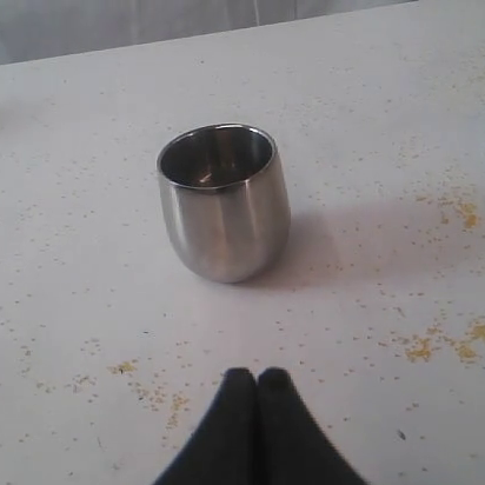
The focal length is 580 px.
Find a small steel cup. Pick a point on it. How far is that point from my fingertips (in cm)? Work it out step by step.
Where the fingertips would meet: pixel (255, 411), depth ≈ 12.0 cm
Small steel cup: pixel (224, 200), depth ≈ 30.4 cm
Ahead = object depth - fingertip depth = 30.4 - 12.0 = 18.4 cm
Right of the fingertips ≈ -1.4 cm
Down from the fingertips ≈ -6.1 cm
Distance = √(ahead² + right² + down²) = √(18.4² + (-1.4)² + (-6.1)²) = 19.4 cm
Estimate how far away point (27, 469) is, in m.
0.276
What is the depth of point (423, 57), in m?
0.562
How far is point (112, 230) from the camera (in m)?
0.407
